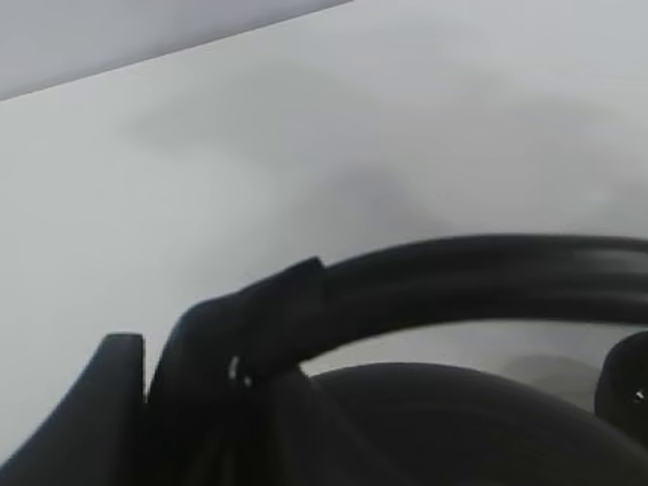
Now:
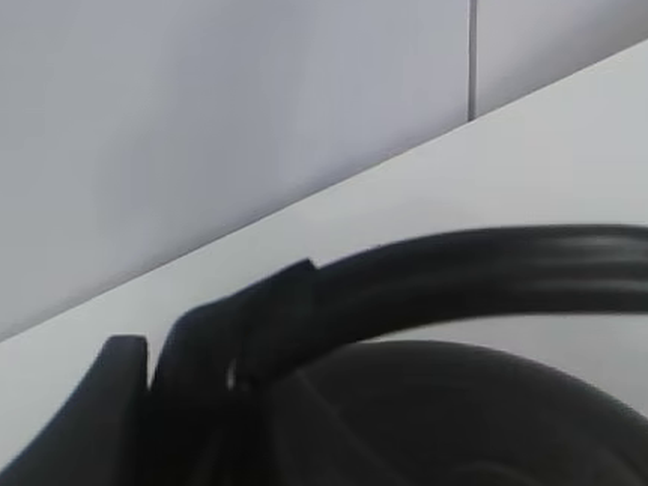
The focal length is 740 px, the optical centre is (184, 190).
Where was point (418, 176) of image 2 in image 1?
[424, 5]
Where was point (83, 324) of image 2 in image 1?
[86, 92]
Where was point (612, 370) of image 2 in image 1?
[574, 166]
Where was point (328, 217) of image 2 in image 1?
[332, 29]
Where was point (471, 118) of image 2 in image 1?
out of view
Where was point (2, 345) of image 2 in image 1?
[7, 100]
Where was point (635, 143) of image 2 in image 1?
out of view
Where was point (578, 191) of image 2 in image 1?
[572, 30]
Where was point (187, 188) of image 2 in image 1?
out of view
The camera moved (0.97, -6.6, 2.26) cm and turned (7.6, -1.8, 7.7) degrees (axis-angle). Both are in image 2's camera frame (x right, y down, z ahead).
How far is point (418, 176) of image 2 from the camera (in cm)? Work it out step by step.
Same point in image 1: (424, 5)
Lens distortion: small
Without the rotation = (424, 5) rotated by (-7.6, 1.8, -7.7) degrees = (423, 74)
Disparity in y = 74 − 176 = -102 px
Pixels from centre = 74 − 190 = -116 px
Depth = (focal length × move down − pixels from centre × move ahead) ÷ disparity = (740 × (-6.6) − (-116) × 2.26) ÷ (-102) = (-4884 − (-262.16)) ÷ (-102) = -4621.84 ÷ (-102) = 45.3 cm
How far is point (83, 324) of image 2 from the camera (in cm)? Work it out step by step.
Same point in image 1: (86, 92)
Lens distortion: small
Without the rotation = (86, 92) rotated by (-7.6, 1.8, -7.7) degrees = (105, 203)
Disparity in y = 203 − 324 = -121 px
Pixels from centre = 203 − 190 = 13 px
Depth = (focal length × move down − pixels from centre × move ahead) ÷ disparity = (740 × (-6.6) − 13 × 2.26) ÷ (-121) = (-4884 − 29.38) ÷ (-121) = -4913.38 ÷ (-121) = 40.6 cm
